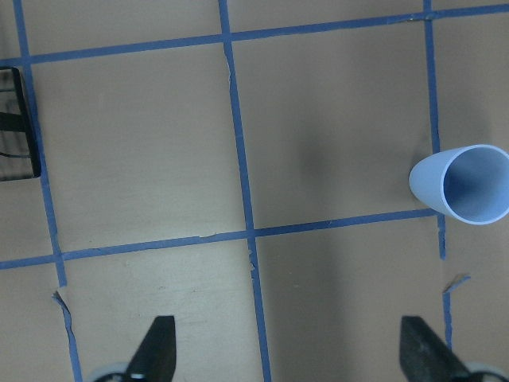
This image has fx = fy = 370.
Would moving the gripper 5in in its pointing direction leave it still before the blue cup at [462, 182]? yes
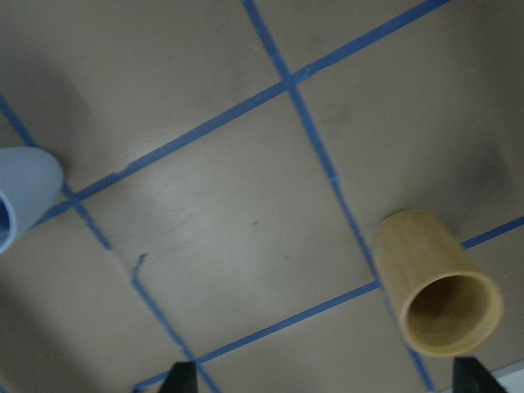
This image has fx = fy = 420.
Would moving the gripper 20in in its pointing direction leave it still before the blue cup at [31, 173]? no
